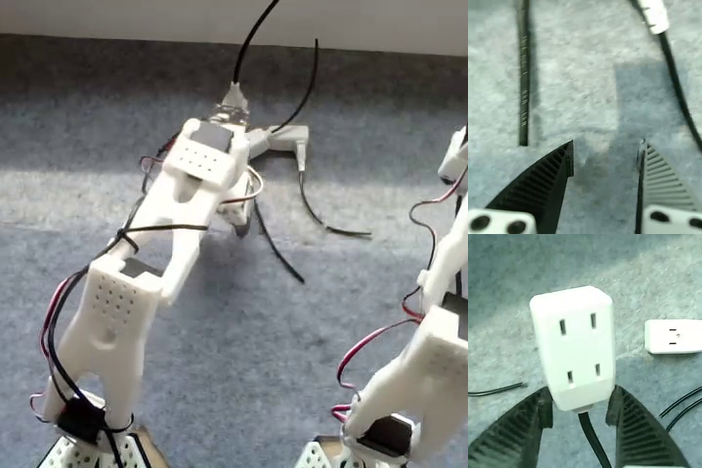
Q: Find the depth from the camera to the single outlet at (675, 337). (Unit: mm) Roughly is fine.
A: 228
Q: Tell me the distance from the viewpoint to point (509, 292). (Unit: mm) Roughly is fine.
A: 238
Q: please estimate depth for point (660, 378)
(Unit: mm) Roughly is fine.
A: 247
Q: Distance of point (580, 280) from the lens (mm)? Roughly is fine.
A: 237
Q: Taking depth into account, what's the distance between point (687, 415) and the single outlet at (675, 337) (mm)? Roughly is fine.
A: 79
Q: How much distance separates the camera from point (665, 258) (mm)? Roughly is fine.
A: 236
